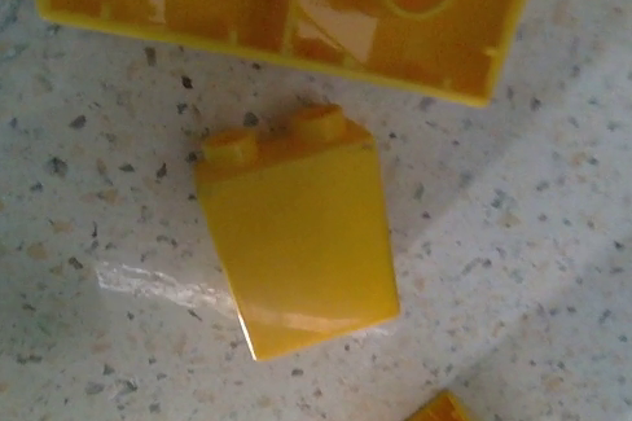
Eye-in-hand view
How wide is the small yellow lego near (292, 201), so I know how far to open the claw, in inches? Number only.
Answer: 1.2
